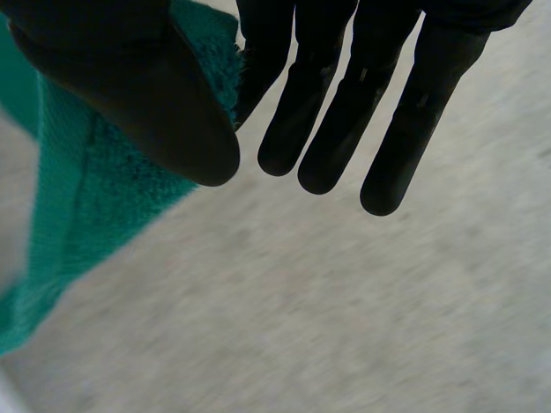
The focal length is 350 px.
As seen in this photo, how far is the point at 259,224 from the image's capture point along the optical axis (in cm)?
55.5

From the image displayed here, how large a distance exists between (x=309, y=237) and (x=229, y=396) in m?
0.259

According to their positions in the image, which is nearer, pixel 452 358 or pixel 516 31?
pixel 452 358

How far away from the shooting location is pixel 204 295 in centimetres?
53.0

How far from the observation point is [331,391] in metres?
0.493

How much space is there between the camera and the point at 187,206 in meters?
0.568

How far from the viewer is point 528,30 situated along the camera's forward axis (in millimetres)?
636

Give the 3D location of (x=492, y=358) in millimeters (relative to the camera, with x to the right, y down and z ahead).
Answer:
(316, 223, 505)

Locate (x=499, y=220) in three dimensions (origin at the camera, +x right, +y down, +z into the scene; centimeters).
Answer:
(35.8, 2.3, 55.3)

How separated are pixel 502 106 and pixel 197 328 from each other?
628 mm

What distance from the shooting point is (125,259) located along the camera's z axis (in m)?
0.549

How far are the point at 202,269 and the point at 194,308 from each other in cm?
5.9

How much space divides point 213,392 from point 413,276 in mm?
341

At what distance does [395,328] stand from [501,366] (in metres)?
0.159

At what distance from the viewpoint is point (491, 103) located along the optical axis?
60.1 centimetres

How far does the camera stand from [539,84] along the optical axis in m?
0.610

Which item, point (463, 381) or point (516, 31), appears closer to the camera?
point (463, 381)

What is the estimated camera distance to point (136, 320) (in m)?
0.525

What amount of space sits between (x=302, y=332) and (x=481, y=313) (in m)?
0.270

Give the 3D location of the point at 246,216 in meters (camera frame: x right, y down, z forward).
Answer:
(-0.047, 0.015, 0.559)
